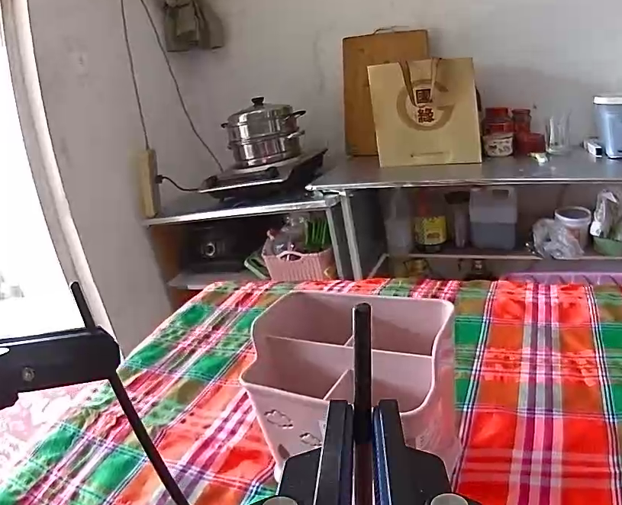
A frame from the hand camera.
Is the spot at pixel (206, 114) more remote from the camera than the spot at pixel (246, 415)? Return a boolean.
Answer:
True
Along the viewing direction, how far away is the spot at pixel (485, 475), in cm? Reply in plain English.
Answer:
That's 33 cm.
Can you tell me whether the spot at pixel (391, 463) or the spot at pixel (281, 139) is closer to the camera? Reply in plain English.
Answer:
The spot at pixel (391, 463) is the nearer one.
